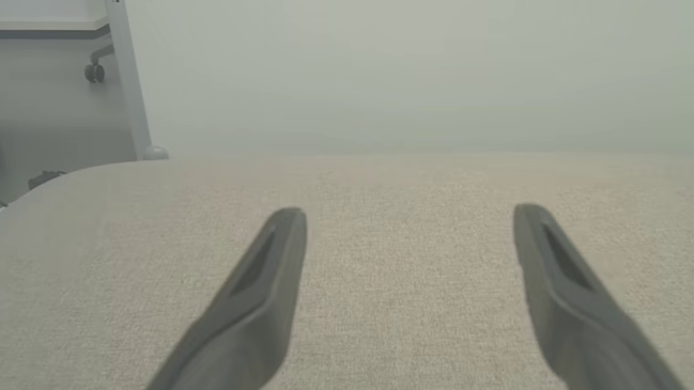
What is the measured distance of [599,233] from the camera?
1.265ft

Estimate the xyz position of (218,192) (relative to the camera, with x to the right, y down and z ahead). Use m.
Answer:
(-0.111, -0.002, 0.482)

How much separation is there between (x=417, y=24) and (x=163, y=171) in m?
0.45

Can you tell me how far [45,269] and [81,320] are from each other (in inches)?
3.08

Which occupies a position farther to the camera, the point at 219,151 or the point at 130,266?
the point at 219,151

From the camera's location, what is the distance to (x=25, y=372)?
1.014 ft

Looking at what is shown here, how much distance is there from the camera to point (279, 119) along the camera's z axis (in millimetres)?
870

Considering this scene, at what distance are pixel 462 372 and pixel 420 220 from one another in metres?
0.16

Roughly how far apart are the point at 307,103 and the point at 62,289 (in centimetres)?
53.9

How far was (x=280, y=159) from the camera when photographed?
21.51 inches

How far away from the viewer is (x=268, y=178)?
0.51 metres

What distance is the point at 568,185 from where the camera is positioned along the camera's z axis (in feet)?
1.52

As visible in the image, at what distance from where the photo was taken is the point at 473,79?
32.20 inches

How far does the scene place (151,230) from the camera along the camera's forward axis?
1.415 feet

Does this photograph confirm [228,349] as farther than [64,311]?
No

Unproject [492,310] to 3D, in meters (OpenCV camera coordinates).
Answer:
(0.092, 0.073, 0.320)

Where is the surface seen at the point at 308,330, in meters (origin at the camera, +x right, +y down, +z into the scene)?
(-0.021, 0.080, 0.317)

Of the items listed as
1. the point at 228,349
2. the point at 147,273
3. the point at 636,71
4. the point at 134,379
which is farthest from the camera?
the point at 636,71

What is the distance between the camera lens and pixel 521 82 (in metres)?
0.82

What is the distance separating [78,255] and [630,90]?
810 millimetres

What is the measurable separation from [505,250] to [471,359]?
4.26 inches

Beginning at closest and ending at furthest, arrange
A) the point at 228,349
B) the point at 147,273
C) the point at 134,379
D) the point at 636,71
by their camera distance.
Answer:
the point at 228,349
the point at 134,379
the point at 147,273
the point at 636,71

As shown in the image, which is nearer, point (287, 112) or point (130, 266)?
point (130, 266)
